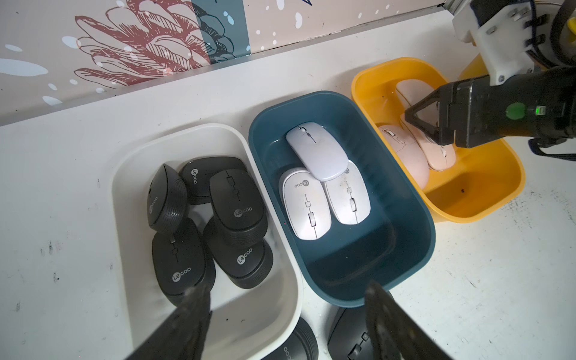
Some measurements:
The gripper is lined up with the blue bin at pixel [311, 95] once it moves 3.7 centimetres right and 5.3 centimetres up.
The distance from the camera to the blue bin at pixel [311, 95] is 29.6 centimetres.
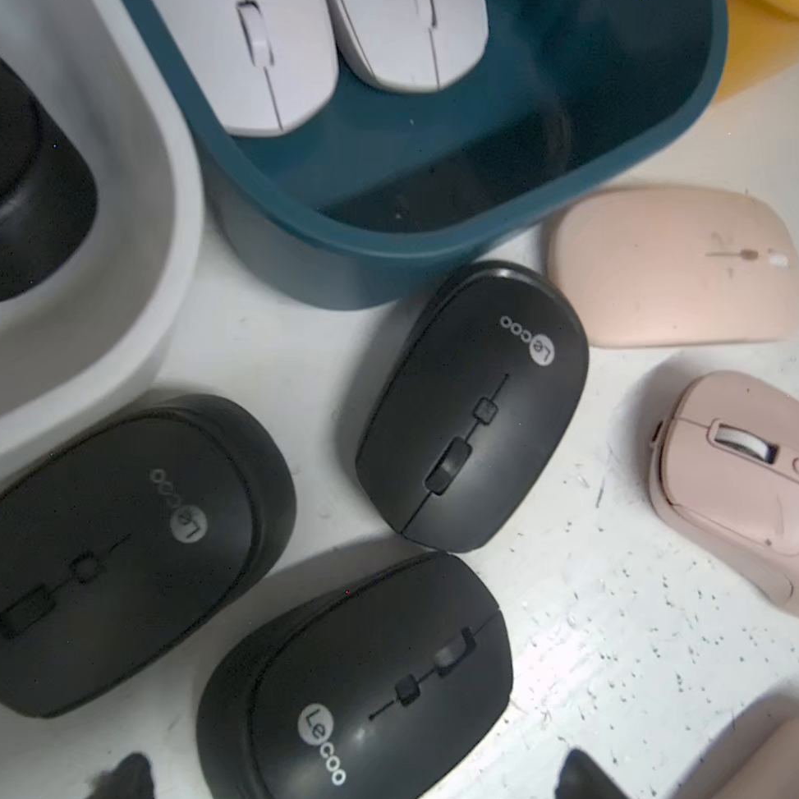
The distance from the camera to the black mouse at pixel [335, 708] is 14.8 centimetres.
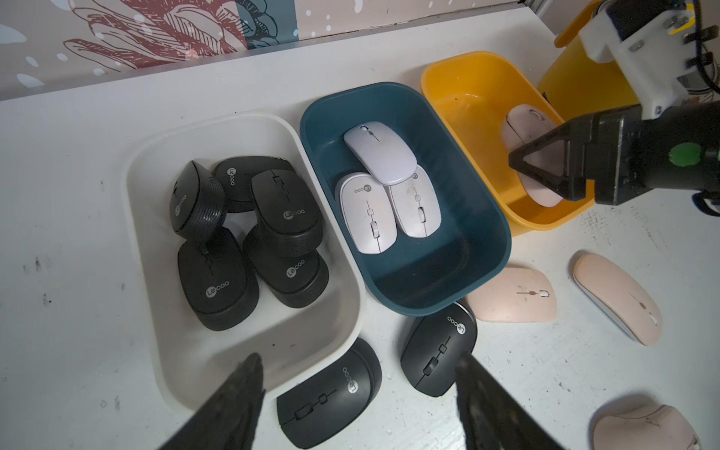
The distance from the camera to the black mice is 23.4 centimetres.
